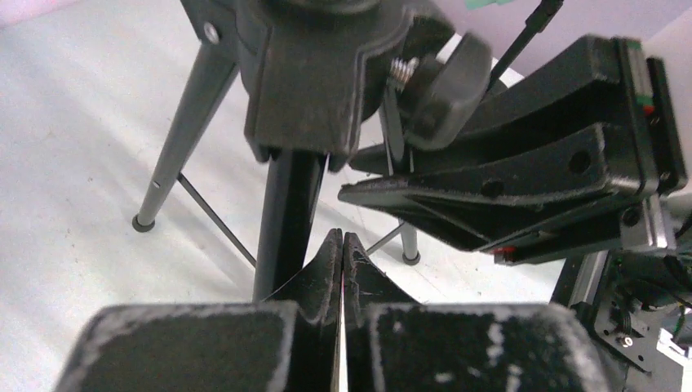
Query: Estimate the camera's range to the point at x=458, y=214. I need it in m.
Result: 0.173 m
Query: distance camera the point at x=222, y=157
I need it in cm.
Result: 39.2 cm
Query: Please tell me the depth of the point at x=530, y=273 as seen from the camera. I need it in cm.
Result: 40.2 cm
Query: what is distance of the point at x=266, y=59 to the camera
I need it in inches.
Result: 3.0 in
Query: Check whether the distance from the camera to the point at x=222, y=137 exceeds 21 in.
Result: No
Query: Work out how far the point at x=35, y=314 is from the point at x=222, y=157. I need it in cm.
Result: 21.1 cm
